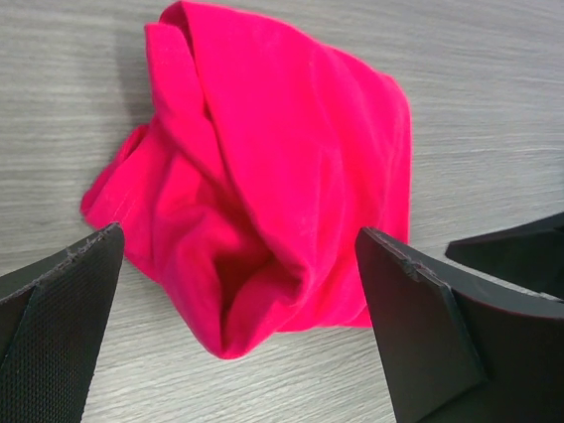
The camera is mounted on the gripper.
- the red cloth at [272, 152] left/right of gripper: Right
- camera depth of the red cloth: 22 cm
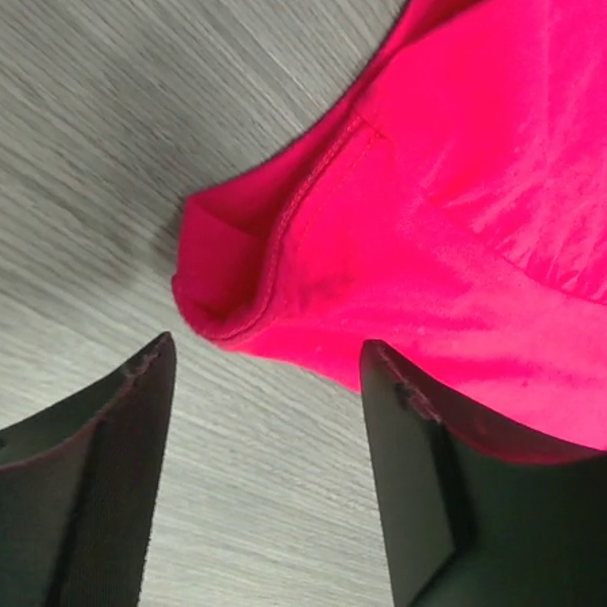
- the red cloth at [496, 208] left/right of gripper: Right
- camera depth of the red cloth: 20 cm
